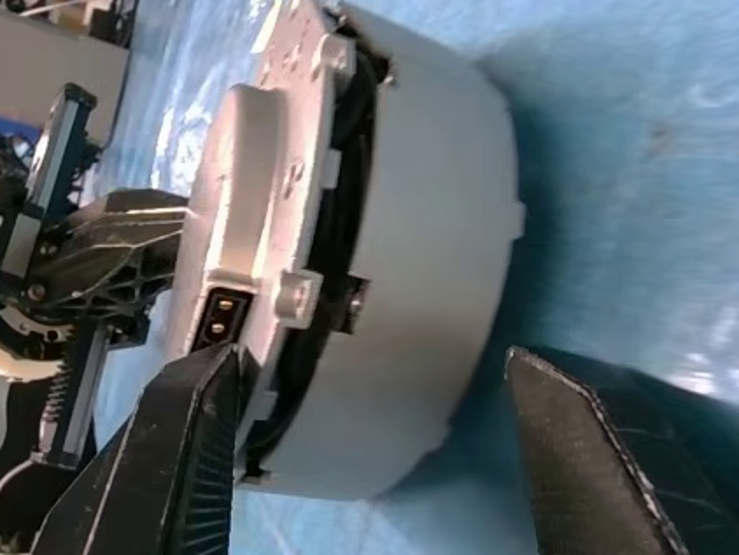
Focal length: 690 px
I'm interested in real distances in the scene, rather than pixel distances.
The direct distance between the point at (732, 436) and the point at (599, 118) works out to 52 millimetres.
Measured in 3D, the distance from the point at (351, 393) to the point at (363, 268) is 20 millimetres.
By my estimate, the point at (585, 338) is 101 millimetres from the camera.
